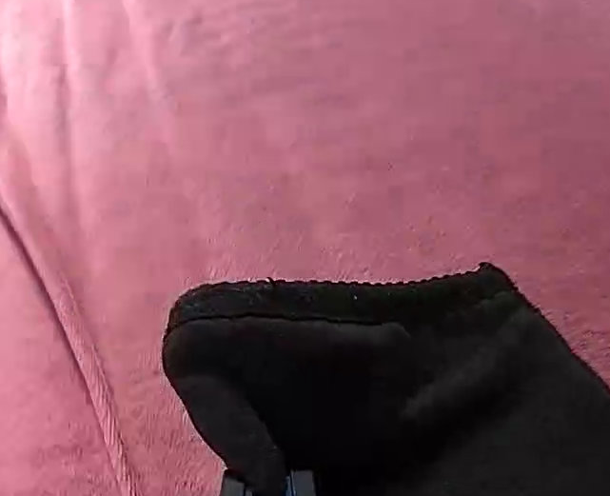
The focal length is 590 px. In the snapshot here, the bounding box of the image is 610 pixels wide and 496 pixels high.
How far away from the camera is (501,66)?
1.152 ft

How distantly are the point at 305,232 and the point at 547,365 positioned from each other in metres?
0.130

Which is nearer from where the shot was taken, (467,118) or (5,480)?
(5,480)

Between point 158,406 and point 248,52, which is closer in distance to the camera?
point 158,406

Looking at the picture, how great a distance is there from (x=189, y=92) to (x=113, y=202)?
0.094m

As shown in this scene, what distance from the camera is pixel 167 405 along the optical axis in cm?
21.8

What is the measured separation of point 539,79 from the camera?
34.2 centimetres

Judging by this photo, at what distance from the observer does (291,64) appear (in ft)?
1.177

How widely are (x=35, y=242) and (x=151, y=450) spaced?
0.435 feet

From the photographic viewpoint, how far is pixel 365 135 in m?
0.312

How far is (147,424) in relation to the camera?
0.704 feet

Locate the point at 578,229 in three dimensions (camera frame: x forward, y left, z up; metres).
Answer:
(0.262, -0.132, 0.012)

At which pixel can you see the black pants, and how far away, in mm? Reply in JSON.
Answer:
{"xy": [420, 411], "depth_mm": 156}

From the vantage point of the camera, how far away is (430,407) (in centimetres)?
15.8

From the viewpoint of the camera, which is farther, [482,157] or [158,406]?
[482,157]

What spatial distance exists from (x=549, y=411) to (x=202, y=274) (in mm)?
157

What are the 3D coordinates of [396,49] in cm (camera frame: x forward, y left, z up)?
(36.5, -6.0, 13.0)

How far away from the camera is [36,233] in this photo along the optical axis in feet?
0.919
